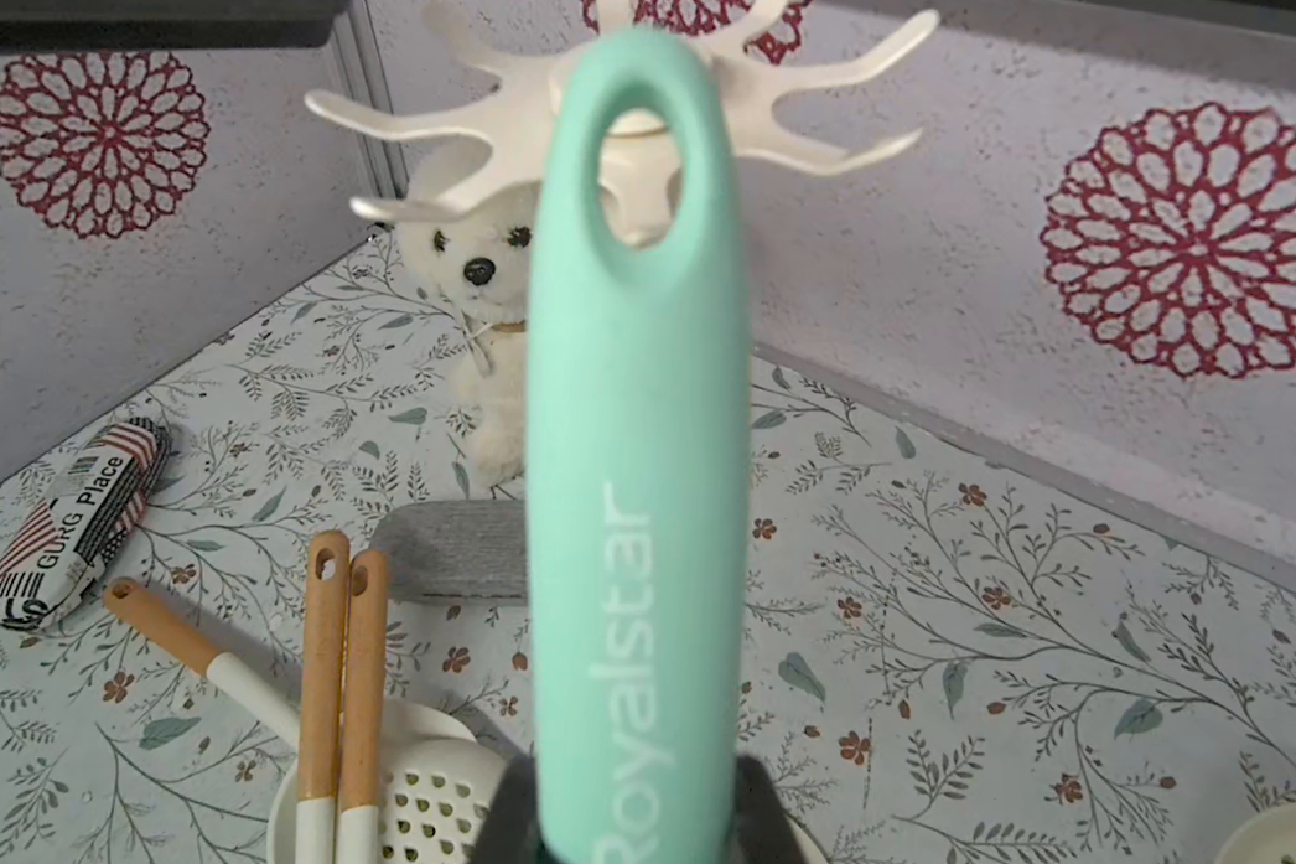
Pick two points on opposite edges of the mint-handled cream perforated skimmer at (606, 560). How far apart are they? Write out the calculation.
Physical size ≈ 1.8 cm
Edge pixels: (529, 559), (744, 562)
Size in pixels = sqrt((744 - 529)^2 + (562 - 559)^2) = 215 px
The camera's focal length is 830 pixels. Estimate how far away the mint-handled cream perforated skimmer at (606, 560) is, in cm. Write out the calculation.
Distance from the camera = focal length * physical size / size in pixels = 830 * 1.8 / 215 = 6.9 cm
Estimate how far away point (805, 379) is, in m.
0.671
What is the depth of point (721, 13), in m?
0.596
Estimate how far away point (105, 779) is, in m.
0.472
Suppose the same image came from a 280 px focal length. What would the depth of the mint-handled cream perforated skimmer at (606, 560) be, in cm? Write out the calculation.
Distance from the camera = focal length * physical size / size in pixels = 280 * 1.8 / 215 = 2.3 cm
